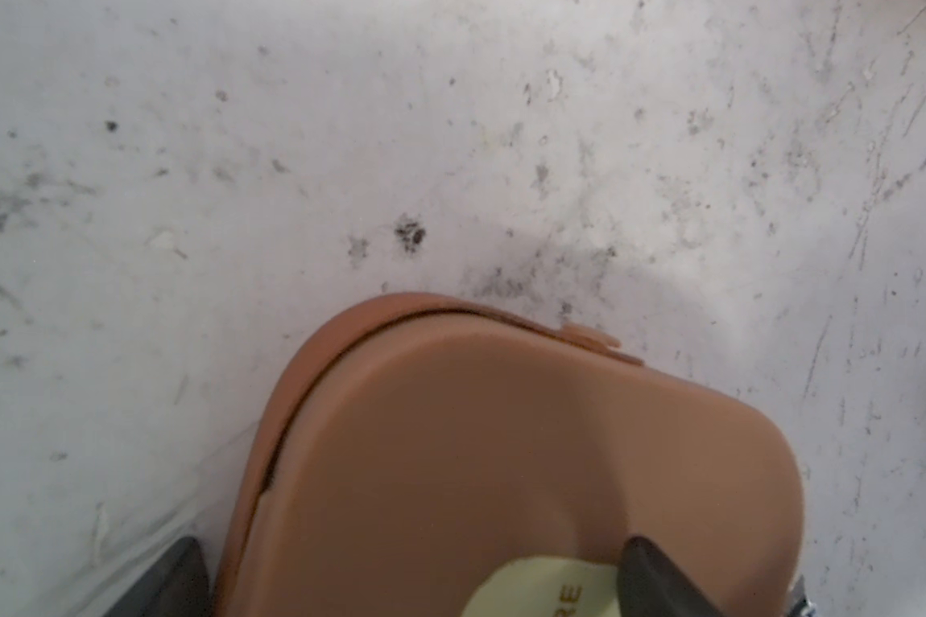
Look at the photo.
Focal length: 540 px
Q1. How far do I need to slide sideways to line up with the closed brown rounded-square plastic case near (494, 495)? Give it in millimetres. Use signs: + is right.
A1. 12

